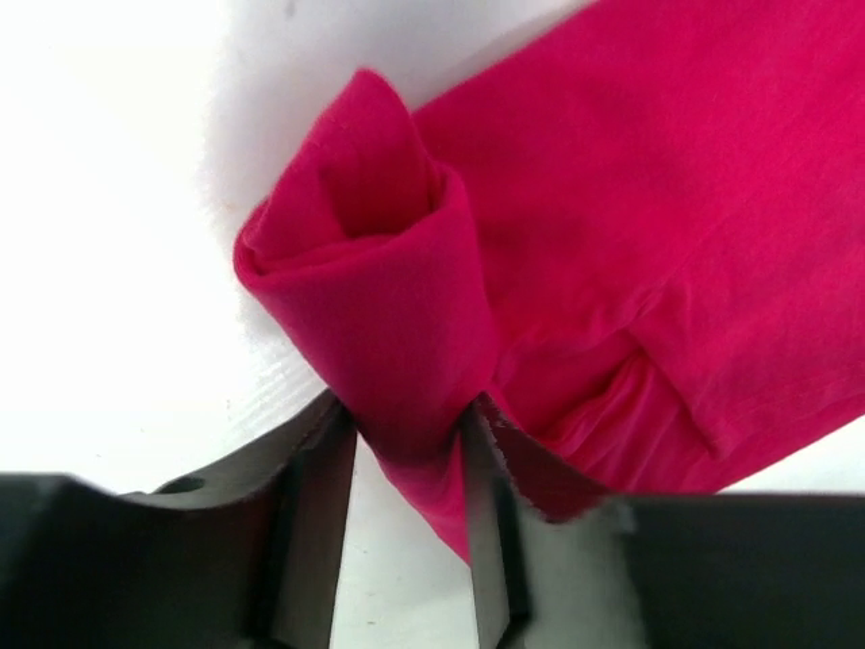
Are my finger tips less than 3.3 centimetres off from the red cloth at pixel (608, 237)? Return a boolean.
false
